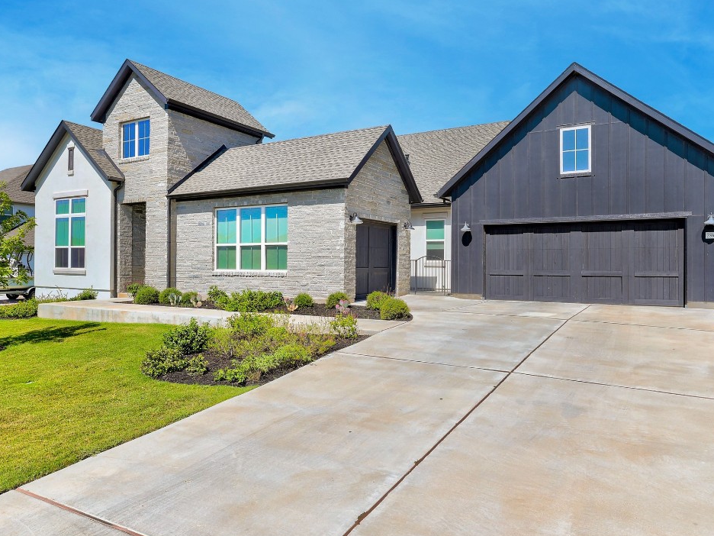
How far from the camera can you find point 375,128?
14.6 meters

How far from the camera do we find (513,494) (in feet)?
9.59

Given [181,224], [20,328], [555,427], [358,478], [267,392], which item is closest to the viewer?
[358,478]

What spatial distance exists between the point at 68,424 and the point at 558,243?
43.7 feet

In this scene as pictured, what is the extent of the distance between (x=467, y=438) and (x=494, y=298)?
11.5m

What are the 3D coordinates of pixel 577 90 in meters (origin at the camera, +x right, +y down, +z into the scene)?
(6.80, -5.46, 13.51)

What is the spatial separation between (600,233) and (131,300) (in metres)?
15.4

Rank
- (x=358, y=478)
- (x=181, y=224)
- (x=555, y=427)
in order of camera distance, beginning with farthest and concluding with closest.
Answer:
(x=181, y=224), (x=555, y=427), (x=358, y=478)

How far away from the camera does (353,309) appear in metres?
11.9

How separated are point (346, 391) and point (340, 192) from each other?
328 inches

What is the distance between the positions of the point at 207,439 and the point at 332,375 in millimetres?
2186

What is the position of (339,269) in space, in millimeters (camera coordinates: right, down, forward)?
(-495, 26, 12743)

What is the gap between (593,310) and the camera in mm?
11708

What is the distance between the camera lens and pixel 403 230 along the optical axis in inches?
644

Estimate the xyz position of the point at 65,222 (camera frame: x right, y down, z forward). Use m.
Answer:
(-11.30, -1.77, 17.76)

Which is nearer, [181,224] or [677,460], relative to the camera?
[677,460]

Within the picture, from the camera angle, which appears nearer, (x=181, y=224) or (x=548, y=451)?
(x=548, y=451)

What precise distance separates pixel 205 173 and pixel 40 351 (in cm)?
890

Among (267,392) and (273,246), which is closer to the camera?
(267,392)

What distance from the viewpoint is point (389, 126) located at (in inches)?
563

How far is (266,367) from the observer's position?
617 centimetres

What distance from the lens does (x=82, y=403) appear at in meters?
5.28

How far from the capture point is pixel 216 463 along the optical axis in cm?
351
